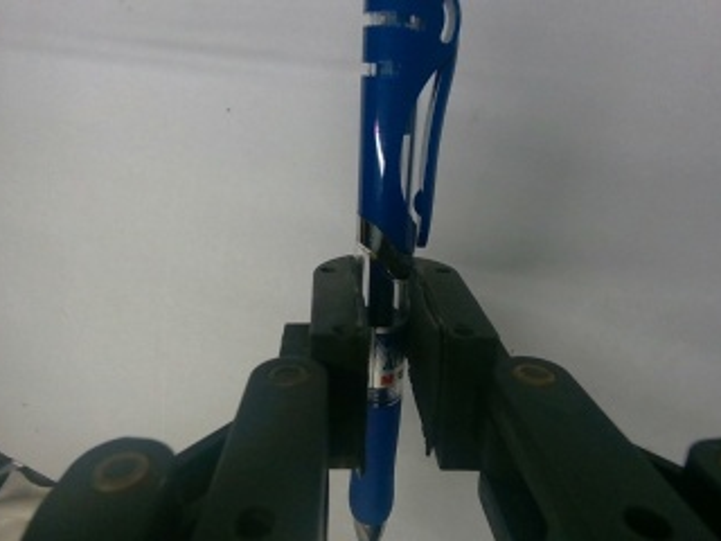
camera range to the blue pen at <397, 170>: 7.3 centimetres
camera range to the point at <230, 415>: 18.4 centimetres
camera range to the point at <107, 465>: 5.4 centimetres
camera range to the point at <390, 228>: 7.6 centimetres
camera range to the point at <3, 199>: 20.1 centimetres
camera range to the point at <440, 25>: 6.6 centimetres
